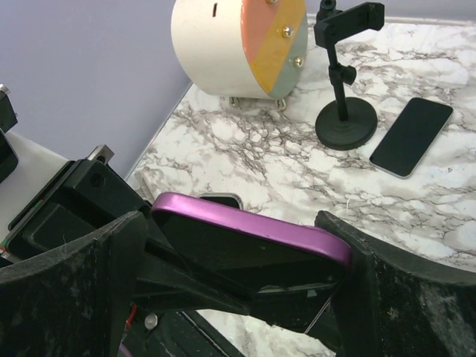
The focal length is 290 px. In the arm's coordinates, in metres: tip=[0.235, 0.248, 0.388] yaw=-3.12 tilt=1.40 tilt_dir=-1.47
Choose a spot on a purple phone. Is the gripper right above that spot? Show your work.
Purple phone: at (285, 268)
Spot straight below the gripper: (344, 300)
Gap right in the picture ≈ 0.033 m, ignoring height (the point only appears left of the landing spot because of the viewpoint)
Gap up in the picture ≈ -0.033 m, ignoring height (the point only appears above the landing spot because of the viewpoint)
Picture right, in the arm's axes = (cos(yaw), sin(yaw)) = (cos(-3.12), sin(-3.12)) = (-1.000, -0.022)
Picture up, in the arm's axes = (-sin(yaw), cos(yaw)) = (0.022, -1.000)
Move = gap right × picture right + gap up × picture up = 0.033 × (-1.000, -0.022) + (-0.033) × (0.022, -1.000) = (-0.034, 0.032) m
Target = tip + move = (0.235, 0.248) + (-0.034, 0.032) = (0.201, 0.280) m
Length of the move = √((-0.034)² + 0.032²) = 0.047 m
Lined up (within 0.02 m)? 0.047 ≥ 0.02, so no
